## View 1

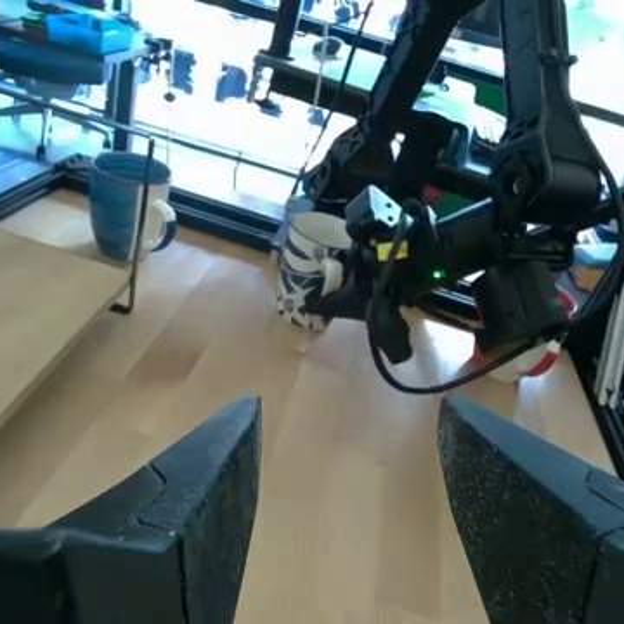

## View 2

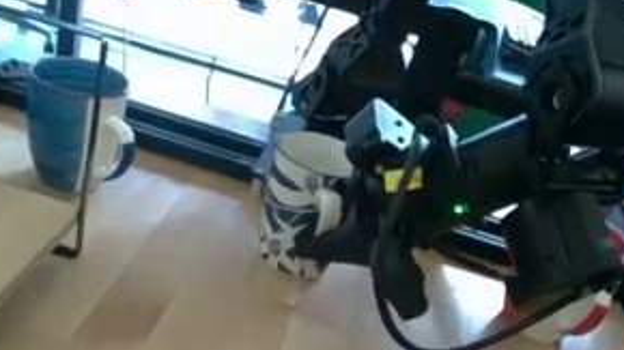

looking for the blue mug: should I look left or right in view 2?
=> Left
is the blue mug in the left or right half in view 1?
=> Left
